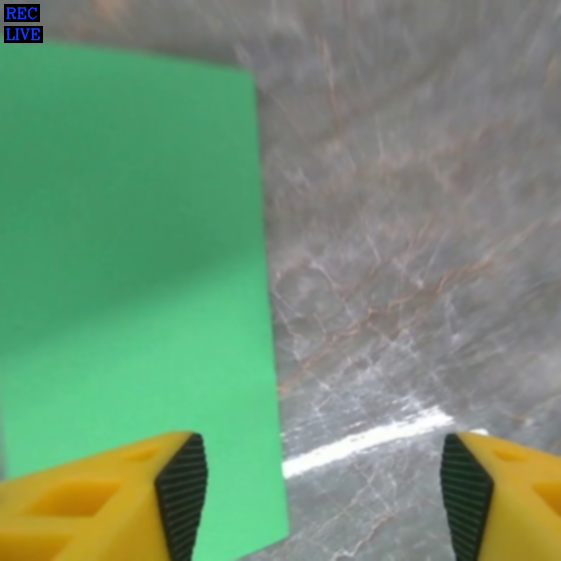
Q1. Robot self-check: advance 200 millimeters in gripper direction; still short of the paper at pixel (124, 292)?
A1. No.

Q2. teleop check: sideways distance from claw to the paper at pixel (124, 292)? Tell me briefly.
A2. It comes to 78 millimeters to the left.

